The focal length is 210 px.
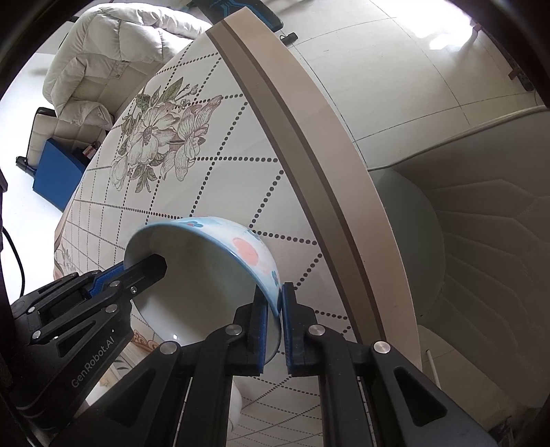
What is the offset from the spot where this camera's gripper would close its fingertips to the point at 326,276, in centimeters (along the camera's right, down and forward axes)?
(3.9, -0.4, 2.6)

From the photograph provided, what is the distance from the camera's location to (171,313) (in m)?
0.149

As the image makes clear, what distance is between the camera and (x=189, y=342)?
144 mm

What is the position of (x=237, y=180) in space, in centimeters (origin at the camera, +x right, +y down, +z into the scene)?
(-2.9, -4.3, 16.5)

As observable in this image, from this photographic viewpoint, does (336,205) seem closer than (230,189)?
Yes

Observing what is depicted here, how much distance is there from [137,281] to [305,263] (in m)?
0.121

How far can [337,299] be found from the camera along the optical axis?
0.155m

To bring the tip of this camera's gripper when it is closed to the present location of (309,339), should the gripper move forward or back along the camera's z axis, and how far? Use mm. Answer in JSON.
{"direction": "back", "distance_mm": 55}

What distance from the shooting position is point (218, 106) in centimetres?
15.8

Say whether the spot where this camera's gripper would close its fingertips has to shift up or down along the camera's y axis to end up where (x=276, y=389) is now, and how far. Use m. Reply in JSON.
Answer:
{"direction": "down", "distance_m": 0.144}

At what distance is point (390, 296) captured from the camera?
0.140 m

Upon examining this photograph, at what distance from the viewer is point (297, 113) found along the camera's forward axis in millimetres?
139

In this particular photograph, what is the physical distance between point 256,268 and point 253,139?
0.106 meters

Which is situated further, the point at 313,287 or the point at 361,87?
the point at 361,87

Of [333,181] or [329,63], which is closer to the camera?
[333,181]

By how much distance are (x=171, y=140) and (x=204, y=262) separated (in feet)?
0.417

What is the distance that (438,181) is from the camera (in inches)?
10.63

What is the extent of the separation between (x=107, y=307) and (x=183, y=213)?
12.7 centimetres

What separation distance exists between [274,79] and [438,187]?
32.7cm

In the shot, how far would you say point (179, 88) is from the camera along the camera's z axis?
0.168 metres

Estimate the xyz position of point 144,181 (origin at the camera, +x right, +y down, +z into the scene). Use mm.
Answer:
(-145, -59, 203)

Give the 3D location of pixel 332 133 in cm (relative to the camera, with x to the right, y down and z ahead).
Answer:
(4.2, -7.1, 13.4)

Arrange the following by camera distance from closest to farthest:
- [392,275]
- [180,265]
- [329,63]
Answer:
[392,275] → [180,265] → [329,63]

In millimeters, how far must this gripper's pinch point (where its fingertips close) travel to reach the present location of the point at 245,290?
40

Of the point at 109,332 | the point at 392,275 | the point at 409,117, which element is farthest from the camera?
the point at 409,117

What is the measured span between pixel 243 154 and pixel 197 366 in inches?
5.83

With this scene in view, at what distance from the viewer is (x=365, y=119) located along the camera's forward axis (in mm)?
735
